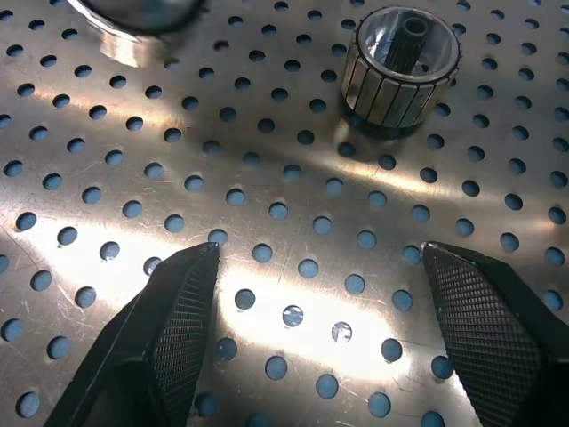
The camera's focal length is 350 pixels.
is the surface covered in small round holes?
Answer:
yes, it's dotted with rows of round holes.
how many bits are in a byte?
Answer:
eight bits
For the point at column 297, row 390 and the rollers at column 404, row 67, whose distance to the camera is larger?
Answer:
The rollers at column 404, row 67
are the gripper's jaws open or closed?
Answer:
open, with nothing between them
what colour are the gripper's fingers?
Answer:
the gripper's fingers are black.
